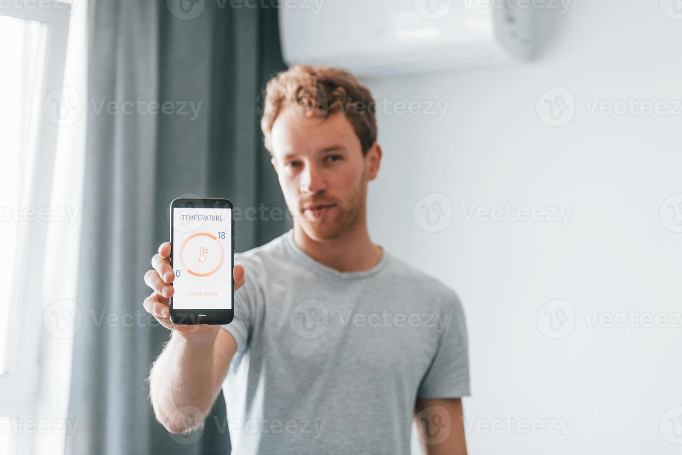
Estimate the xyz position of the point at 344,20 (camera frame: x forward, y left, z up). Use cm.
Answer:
(186, -1, 61)

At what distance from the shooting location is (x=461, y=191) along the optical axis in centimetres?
192

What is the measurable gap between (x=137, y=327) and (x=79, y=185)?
383 mm

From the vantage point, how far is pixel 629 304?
167cm

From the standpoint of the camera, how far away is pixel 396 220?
206 centimetres

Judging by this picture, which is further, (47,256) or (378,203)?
(378,203)

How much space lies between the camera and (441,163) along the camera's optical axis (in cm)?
196

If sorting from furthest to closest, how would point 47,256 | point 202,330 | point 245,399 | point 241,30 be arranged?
point 241,30, point 47,256, point 245,399, point 202,330

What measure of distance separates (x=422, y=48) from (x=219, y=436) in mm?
1251

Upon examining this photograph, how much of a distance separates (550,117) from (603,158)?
0.62 feet

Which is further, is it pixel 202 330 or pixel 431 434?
pixel 431 434

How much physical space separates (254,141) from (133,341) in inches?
28.4

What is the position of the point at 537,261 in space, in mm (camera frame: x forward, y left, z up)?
(1804, -565, -98)

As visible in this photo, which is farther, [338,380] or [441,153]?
[441,153]

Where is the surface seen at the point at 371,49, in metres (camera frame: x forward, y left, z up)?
(1.83, -0.09, 0.52)

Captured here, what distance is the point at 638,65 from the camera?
168 cm

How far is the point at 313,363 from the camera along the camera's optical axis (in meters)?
1.10

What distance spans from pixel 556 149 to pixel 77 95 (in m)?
1.29

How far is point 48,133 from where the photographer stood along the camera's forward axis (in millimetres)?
1506

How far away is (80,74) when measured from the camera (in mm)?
1541

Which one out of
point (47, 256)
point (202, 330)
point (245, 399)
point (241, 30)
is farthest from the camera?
point (241, 30)

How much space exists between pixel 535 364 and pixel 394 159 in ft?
2.51

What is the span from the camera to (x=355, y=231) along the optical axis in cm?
124
